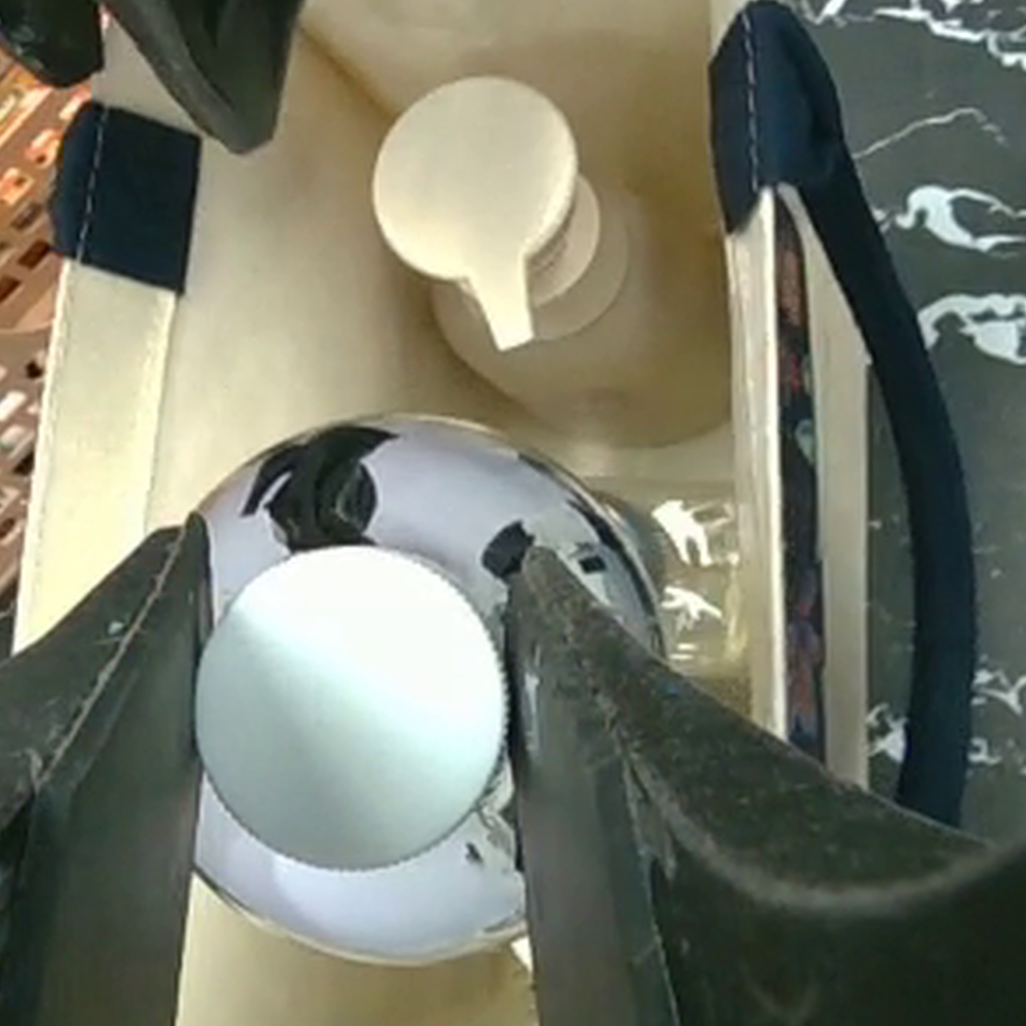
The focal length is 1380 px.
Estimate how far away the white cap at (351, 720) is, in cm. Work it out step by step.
Actual span ≈ 2.9 cm
Edge pixels: (351, 548), (351, 870)
Span in the image = 870 − 548 = 322 px
Depth = focal length × actual span ÷ span in the image = 1380 × 2.9 ÷ 322 = 12.4 cm
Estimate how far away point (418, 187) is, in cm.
31.6
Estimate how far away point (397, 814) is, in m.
0.121
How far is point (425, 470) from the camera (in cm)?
17.6
